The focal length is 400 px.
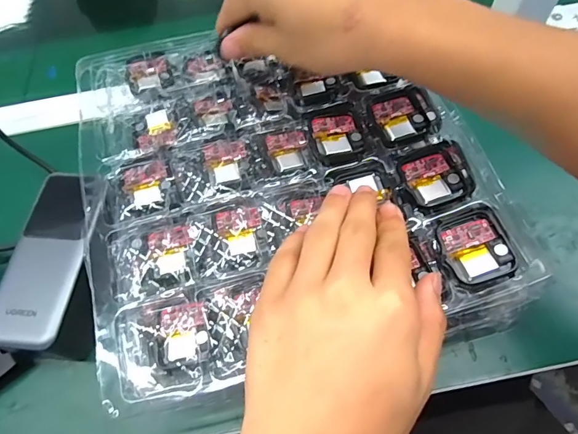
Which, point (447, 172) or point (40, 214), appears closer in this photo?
point (447, 172)

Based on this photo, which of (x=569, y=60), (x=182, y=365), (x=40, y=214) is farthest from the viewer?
(x=40, y=214)

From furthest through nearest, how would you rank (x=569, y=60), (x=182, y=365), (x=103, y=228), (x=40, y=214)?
(x=40, y=214), (x=103, y=228), (x=182, y=365), (x=569, y=60)

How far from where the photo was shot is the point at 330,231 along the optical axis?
0.745 ft

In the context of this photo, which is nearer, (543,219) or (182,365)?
(182,365)

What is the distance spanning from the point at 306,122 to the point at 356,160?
0.05 metres

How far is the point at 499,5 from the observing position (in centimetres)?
40.2

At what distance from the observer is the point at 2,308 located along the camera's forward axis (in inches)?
10.36

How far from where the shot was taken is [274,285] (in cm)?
21.8

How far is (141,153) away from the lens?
0.984ft

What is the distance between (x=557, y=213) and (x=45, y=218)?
386mm

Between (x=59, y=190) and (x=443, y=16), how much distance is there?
0.29 meters

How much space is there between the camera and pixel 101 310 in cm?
24.3

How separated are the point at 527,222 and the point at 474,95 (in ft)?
0.49

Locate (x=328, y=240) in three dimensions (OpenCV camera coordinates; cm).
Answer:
(2.2, 1.3, 22.2)

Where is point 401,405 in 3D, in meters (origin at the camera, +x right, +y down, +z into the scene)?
(0.050, 0.084, 0.179)

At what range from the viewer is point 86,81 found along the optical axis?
339 millimetres

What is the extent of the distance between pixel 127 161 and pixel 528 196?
0.31m

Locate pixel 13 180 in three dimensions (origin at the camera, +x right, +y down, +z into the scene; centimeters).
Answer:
(-26.3, -3.5, 38.4)

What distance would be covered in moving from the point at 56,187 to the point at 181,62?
14.9 cm

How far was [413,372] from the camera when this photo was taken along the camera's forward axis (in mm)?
183

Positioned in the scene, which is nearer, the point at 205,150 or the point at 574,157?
the point at 574,157

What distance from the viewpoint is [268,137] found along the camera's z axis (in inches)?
11.97
